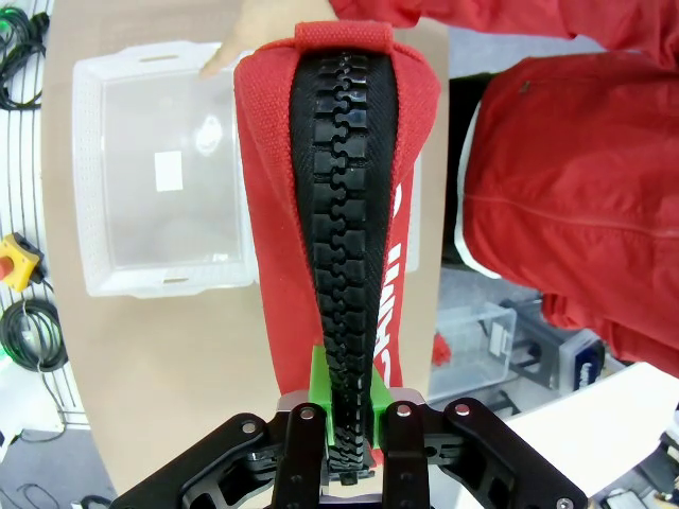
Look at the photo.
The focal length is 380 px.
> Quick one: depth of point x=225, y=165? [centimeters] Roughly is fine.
48 cm
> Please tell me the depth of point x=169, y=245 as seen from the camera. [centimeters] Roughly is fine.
48 cm
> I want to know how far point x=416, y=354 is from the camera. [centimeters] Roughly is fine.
62 cm
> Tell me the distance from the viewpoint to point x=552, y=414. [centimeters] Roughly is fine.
78 cm
